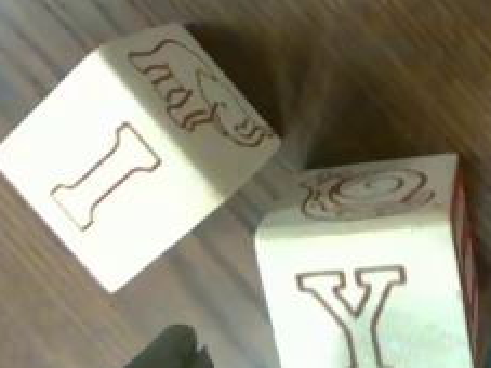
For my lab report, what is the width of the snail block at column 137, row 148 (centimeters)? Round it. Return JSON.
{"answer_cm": 4}
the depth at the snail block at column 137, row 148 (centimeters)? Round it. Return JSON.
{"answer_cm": 11}
